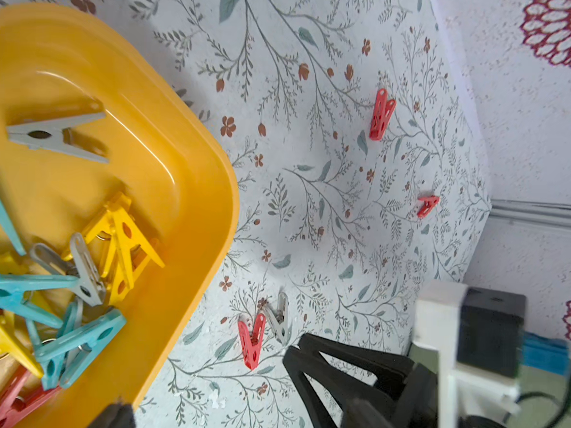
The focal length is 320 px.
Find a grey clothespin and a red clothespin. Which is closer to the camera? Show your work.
Grey clothespin: pixel (47, 135), depth ≈ 19.3 cm
Red clothespin: pixel (382, 113), depth ≈ 40.6 cm
Compare the depths: 19.3 < 40.6
Closer to the camera: grey clothespin
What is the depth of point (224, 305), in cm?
32.1
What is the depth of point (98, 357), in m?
0.235
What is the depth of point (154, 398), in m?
0.291
